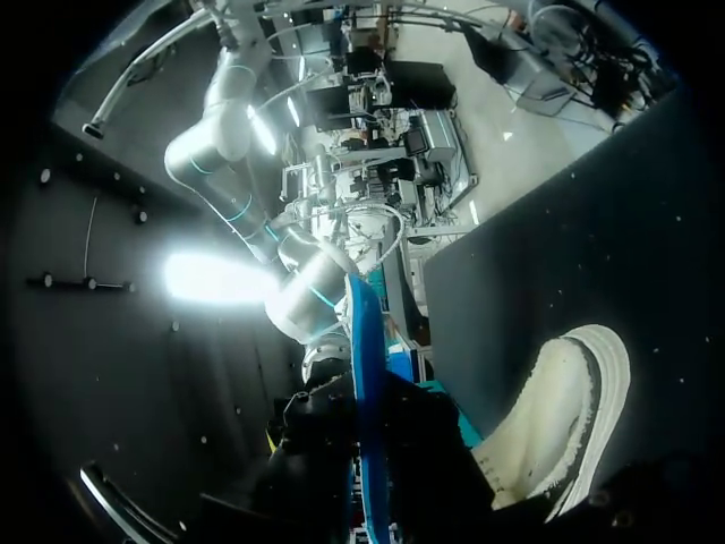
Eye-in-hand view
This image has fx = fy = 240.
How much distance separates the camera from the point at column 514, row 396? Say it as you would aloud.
twenty-four centimetres

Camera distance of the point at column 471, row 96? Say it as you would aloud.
one hundred twenty-one centimetres

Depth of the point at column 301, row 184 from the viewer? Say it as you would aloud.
one hundred seventy-one centimetres

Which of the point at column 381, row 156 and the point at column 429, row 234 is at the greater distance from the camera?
the point at column 381, row 156

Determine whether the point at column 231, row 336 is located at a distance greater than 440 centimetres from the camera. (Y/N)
N

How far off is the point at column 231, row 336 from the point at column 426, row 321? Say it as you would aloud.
two hundred thirty-three centimetres

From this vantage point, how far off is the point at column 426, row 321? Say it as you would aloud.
one hundred thirty-one centimetres

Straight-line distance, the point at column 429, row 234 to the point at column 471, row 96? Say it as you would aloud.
one hundred thirteen centimetres

